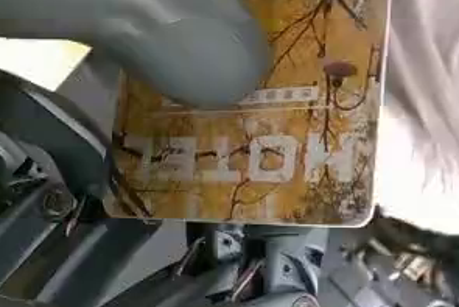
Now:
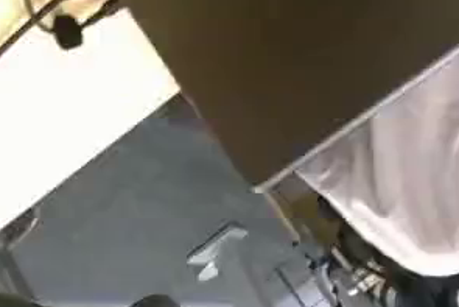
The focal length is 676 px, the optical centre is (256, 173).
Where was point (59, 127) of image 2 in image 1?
out of view
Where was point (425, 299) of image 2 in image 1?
out of view
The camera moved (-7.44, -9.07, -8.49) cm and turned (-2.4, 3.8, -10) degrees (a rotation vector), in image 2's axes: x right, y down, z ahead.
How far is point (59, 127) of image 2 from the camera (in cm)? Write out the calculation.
Same point in image 1: out of view, so can't triangulate
Depth by eye ≈ 59.5 cm
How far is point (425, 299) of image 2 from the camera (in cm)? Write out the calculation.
Same point in image 1: out of view, so can't triangulate
Depth by eye ≈ 202.1 cm
